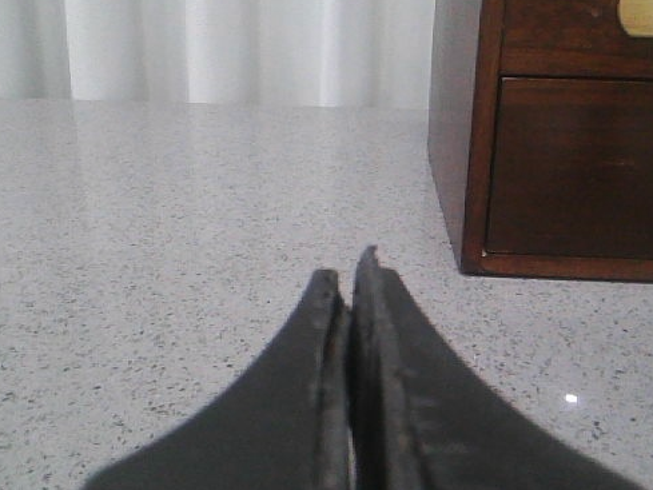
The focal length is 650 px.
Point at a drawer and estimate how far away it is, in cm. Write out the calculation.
Position in the image: (618, 170)
Opposite edges: (634, 258), (640, 82)
Span in pixels = √((640 - 634)² + (258 - 82)²) = 176 px
Physical span ≈ 9.8 cm
Depth = focal length · physical span / span in pixels = 650 · 9.8 / 176 = 36.2 cm
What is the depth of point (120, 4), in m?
0.758
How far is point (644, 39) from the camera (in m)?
0.330
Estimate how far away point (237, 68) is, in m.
0.782
